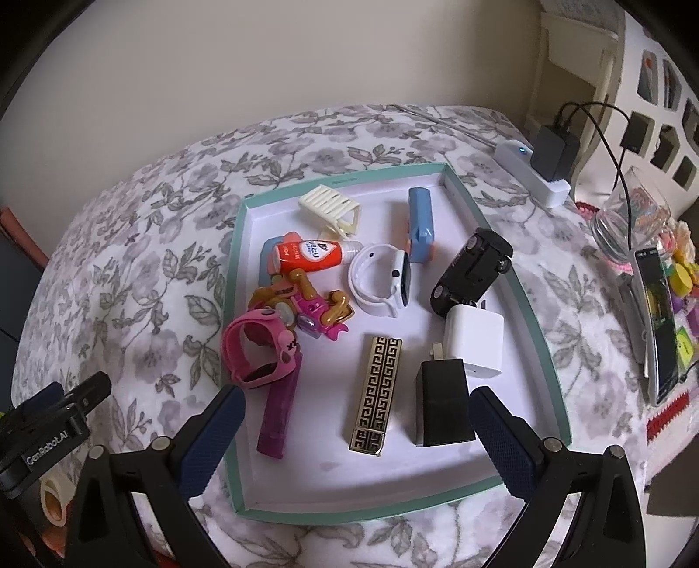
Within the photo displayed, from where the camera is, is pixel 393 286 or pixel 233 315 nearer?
pixel 393 286

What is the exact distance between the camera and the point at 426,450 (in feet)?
0.52

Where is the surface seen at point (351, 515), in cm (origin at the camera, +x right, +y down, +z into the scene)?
(-0.2, 12.5, 12.7)

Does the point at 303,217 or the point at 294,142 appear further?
the point at 294,142

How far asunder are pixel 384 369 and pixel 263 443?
99 mm

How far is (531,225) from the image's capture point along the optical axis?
23.9 cm

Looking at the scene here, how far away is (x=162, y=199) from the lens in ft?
1.14

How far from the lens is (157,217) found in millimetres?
325

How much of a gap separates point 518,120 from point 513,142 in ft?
0.87

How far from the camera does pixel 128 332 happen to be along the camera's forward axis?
0.23 meters

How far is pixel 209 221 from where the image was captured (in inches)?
11.59

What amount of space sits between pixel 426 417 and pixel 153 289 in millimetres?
317

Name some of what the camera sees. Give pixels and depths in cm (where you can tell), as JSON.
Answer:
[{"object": "shallow teal-rimmed white tray", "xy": [544, 345], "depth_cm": 15.3}, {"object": "pink plastic watch band", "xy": [258, 352]}, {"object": "white cube charger", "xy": [474, 343], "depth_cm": 16.0}, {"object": "flat gold-and-black patterned bar", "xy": [378, 396], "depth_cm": 16.4}, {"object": "black rectangular plug-in charger block", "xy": [441, 404], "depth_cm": 13.4}]

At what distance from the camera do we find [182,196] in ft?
1.11

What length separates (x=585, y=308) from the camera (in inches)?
7.39

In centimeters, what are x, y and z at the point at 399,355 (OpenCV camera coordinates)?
(3.3, 3.4, 19.1)

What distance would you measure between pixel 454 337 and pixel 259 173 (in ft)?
1.08

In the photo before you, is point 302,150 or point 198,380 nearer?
point 198,380
